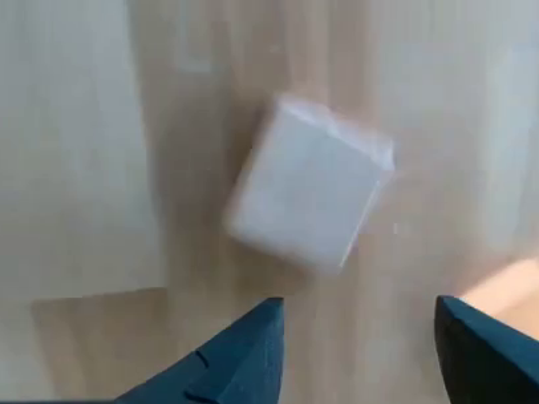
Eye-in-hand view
Question: Whether the plain wood cube at (317, 172) is to the gripper's right. Return JSON.
Answer: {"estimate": false}

Question: So how far away from us is the plain wood cube at (317, 172) in this picture? In inches, please. Round it. Return JSON.
Answer: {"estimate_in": 4}

